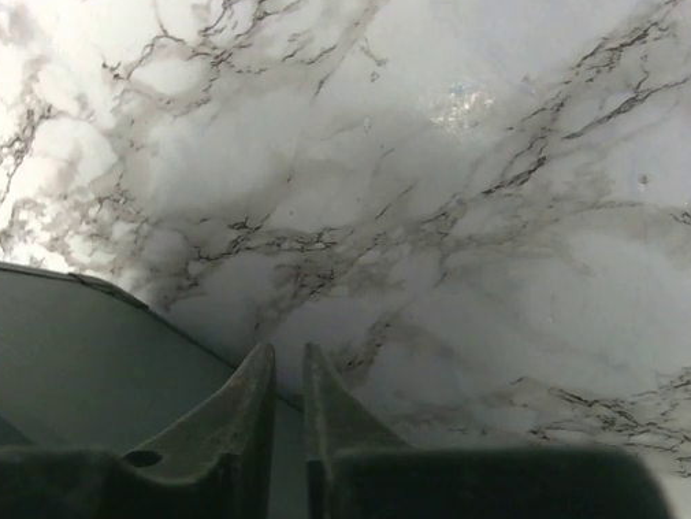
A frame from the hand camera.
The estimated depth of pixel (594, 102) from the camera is 21.6 centimetres.
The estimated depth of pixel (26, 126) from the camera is 36.4 centimetres.
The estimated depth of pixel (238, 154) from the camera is 29.7 centimetres.
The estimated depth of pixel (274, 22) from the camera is 25.8 centimetres.
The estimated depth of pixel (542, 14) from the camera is 21.2 centimetres.
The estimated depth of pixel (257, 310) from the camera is 33.9 centimetres.
